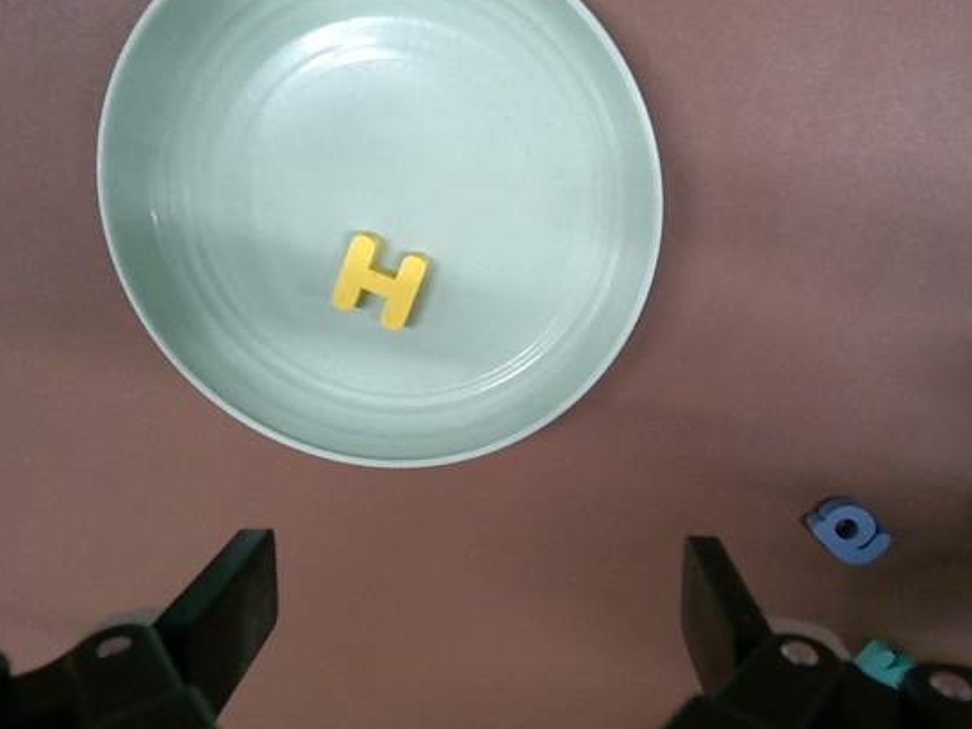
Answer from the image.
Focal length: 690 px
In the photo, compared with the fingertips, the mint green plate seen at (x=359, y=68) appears higher.
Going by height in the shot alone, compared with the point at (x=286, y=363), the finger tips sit lower.
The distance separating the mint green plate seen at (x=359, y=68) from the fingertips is 0.18 m.
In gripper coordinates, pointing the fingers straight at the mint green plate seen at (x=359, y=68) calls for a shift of 0.05 m to the left and 0.14 m up.
